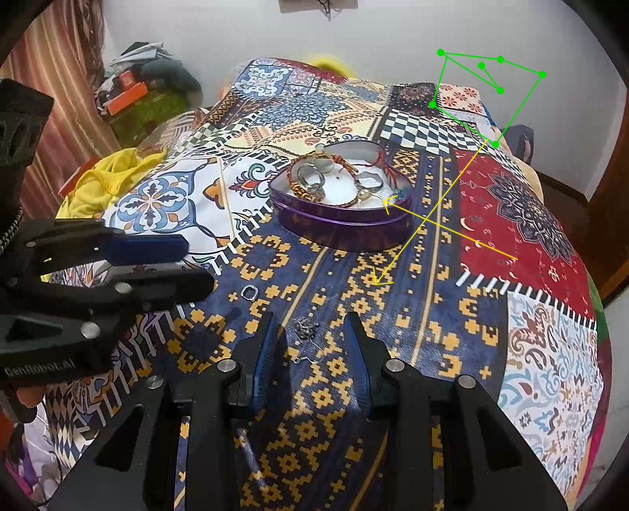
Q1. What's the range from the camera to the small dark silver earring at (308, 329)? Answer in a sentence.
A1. In camera coordinates, the small dark silver earring at (308, 329) has a depth of 127 mm.

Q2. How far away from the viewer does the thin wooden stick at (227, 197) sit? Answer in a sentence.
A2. The thin wooden stick at (227, 197) lies at roughly 211 mm from the camera.

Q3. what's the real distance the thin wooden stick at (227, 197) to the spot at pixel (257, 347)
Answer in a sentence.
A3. The estimated distance from the spot at pixel (257, 347) to the thin wooden stick at (227, 197) is 162 mm.

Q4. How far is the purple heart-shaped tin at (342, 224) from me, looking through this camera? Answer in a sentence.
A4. Seen from the camera, the purple heart-shaped tin at (342, 224) lies at a depth of 142 mm.

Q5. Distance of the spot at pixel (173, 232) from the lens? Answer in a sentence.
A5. Along the camera's viewing axis, the spot at pixel (173, 232) is 177 mm out.

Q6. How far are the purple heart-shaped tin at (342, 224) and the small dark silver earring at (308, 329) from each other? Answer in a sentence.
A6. From the purple heart-shaped tin at (342, 224) to the small dark silver earring at (308, 329) it is 64 mm.

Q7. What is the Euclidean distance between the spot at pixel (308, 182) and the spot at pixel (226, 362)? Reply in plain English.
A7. Straight-line distance, the spot at pixel (308, 182) to the spot at pixel (226, 362): 135 mm.

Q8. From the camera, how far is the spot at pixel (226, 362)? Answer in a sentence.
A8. In this image, the depth of the spot at pixel (226, 362) is roughly 77 mm.

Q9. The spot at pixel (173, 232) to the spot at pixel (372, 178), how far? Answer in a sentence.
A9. Taking depth into account, the spot at pixel (173, 232) and the spot at pixel (372, 178) are 164 mm apart.

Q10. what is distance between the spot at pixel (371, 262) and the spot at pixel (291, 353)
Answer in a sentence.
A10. A straight line from the spot at pixel (371, 262) to the spot at pixel (291, 353) would be 73 mm long.

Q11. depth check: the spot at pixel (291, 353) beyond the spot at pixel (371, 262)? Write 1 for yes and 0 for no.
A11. 0

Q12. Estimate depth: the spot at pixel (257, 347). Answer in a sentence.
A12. Along the camera's viewing axis, the spot at pixel (257, 347) is 89 mm out.

